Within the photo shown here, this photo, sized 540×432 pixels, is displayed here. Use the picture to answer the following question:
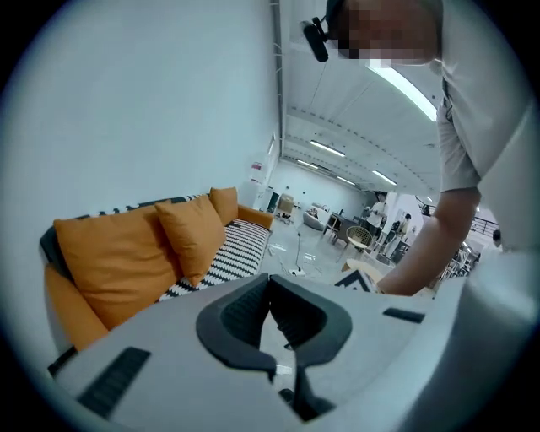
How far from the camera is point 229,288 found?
0.261 ft

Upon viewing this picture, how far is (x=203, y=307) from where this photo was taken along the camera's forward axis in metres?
0.06

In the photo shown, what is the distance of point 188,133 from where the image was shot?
2.074ft

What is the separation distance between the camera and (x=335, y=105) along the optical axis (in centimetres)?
193.6

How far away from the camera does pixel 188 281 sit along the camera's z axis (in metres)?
0.56
